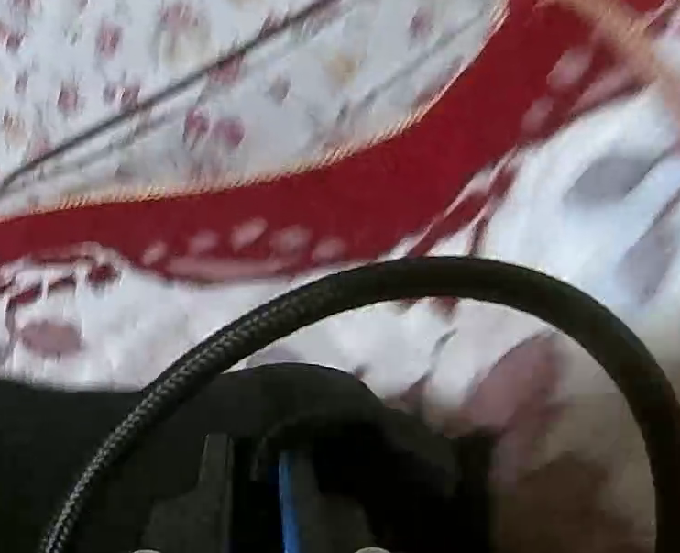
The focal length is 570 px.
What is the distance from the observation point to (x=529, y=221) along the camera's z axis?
21.5 centimetres

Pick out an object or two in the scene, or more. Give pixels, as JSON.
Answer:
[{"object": "black braided cable", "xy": [422, 283]}]

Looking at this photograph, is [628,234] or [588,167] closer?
[628,234]

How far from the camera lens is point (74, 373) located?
10.23 inches

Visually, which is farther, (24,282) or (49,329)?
(24,282)

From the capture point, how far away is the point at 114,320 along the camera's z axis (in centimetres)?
29.3

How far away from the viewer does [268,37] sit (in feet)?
1.23

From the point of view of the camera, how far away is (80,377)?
0.841ft

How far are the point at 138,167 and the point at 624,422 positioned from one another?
40.3 cm

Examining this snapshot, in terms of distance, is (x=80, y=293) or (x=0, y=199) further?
(x=0, y=199)

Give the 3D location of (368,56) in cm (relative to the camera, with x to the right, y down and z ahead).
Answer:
(2.4, -15.0, 36.7)

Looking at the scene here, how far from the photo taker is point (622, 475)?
12.0 centimetres

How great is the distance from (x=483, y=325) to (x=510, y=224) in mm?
43

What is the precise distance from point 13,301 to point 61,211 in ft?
0.45

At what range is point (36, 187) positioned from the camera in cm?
45.5

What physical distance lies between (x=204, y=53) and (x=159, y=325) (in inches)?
8.55

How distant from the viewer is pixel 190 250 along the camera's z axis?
13.60 inches

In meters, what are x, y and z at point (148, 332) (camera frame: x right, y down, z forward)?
(-0.098, 0.029, 0.279)
